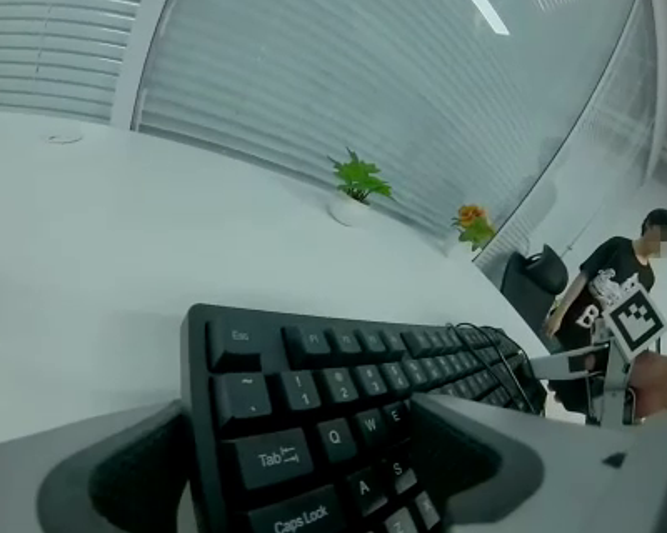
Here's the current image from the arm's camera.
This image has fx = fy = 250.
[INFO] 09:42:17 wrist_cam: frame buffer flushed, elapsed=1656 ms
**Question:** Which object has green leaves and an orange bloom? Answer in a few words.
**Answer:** A flowering plant

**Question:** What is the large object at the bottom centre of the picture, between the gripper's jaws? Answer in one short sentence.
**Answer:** It is a black computer keyboard.

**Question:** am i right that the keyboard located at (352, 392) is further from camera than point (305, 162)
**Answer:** no

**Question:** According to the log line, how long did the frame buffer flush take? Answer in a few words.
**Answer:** 1656 ms

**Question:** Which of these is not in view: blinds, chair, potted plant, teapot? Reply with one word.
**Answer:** Teapot

